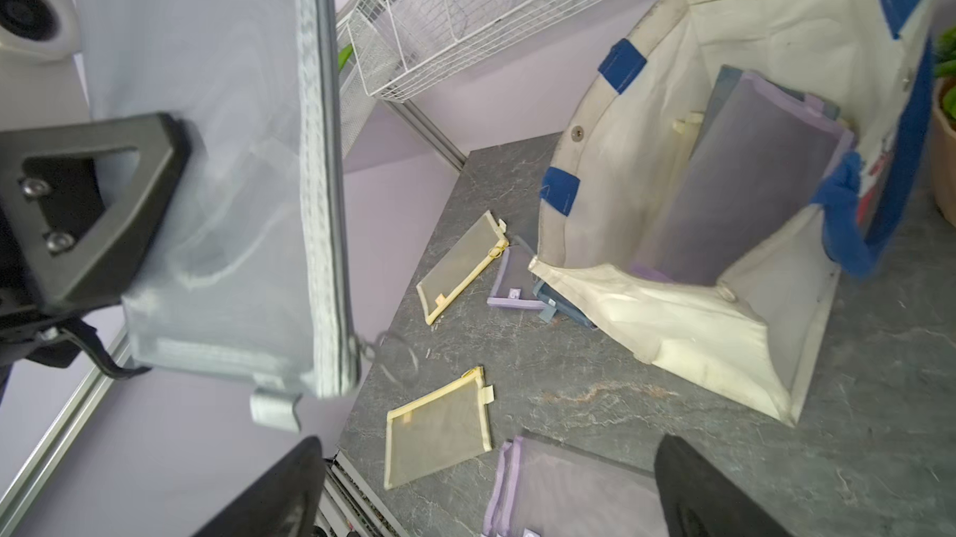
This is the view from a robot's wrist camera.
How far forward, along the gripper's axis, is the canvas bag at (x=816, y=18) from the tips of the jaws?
~26.6 centimetres

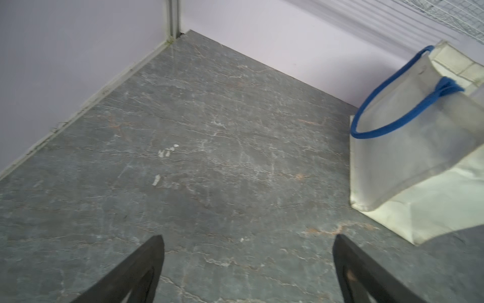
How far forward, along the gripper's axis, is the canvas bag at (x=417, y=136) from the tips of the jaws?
~19.5 centimetres

